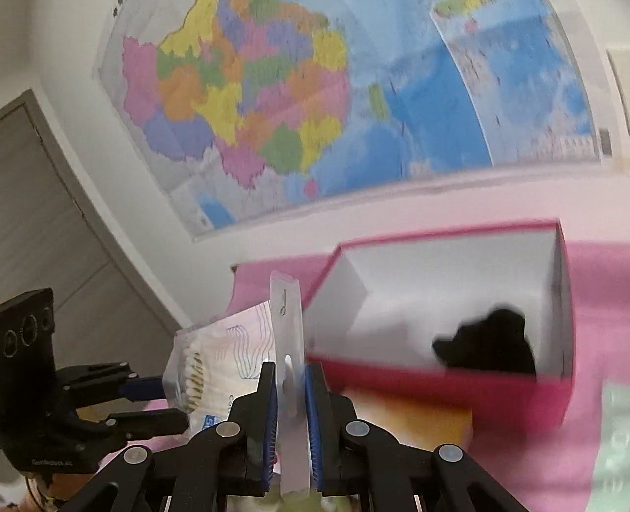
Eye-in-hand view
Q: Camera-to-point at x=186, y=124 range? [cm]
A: approximately 53.3 cm
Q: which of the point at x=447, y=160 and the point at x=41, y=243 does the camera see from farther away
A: the point at x=41, y=243
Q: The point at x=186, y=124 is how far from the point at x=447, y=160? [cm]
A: approximately 48.7 cm
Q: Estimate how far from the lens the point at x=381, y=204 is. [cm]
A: approximately 41.0 cm
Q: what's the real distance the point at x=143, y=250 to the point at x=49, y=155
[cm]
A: approximately 75.8 cm
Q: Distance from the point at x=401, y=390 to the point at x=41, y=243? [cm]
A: approximately 155.8 cm
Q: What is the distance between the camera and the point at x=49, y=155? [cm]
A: approximately 100.5 cm
